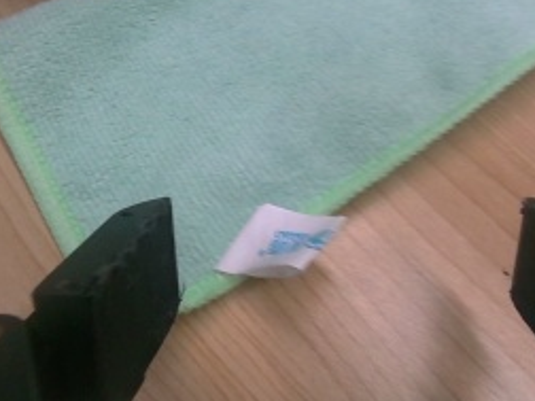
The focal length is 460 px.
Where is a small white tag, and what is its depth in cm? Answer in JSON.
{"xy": [281, 238], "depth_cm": 12.0}
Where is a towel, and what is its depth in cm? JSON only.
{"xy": [234, 79], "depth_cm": 15.4}
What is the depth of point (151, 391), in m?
0.118
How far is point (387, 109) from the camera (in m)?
0.146
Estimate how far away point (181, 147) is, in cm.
14.4
